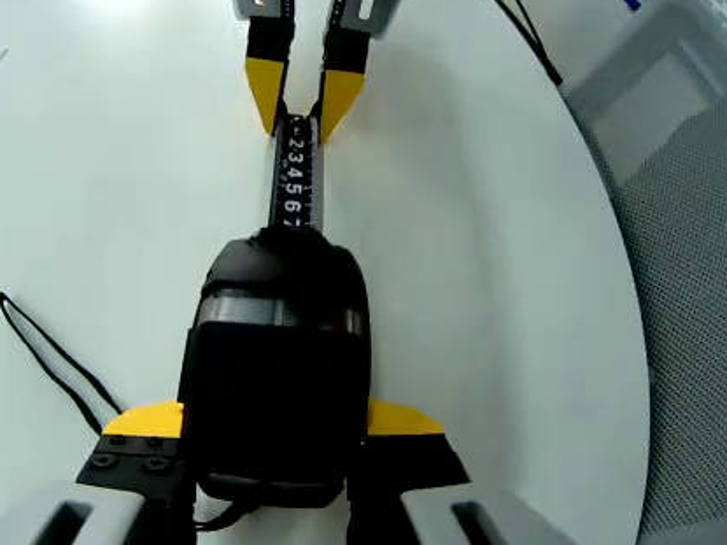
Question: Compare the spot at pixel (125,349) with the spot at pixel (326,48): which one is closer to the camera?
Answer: It's the spot at pixel (125,349).

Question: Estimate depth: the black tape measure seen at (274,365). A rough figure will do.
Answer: It's about 83mm away.

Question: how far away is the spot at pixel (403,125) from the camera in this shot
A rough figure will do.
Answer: That's 208mm.

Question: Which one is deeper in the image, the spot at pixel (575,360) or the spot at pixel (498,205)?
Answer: It's the spot at pixel (498,205).

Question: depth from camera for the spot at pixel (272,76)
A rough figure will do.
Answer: Close to 164mm.

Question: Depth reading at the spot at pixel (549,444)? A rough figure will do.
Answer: About 149mm from the camera.

